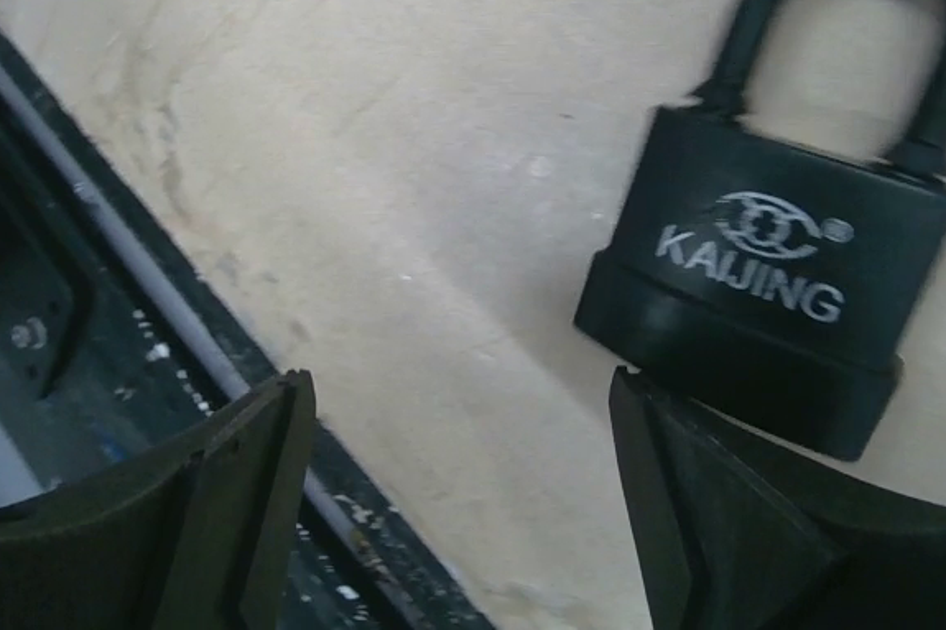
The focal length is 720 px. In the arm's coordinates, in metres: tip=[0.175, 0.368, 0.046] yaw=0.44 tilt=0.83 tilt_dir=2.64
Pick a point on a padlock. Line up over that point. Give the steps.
Padlock: at (762, 267)
Where the gripper would land: (539, 330)
Gap right in the image ≈ 0.056 m
Gap up in the image ≈ 0.028 m
Image right, in the arm's axes = (cos(yaw), sin(yaw)) = (cos(0.44), sin(0.44)) = (0.905, 0.426)
Image up, in the arm's axes = (-sin(yaw), cos(yaw)) = (-0.426, 0.905)
Move = gap right × image right + gap up × image up = 0.056 × (0.905, 0.426) + 0.028 × (-0.426, 0.905) = (0.039, 0.049) m
Target = tip + move = (0.175, 0.368) + (0.039, 0.049) = (0.214, 0.417) m
Length of the move = √(0.039² + 0.049²) = 0.063 m
Lined up before the move (within 0.02 m)? 0.063 ≥ 0.02, so no
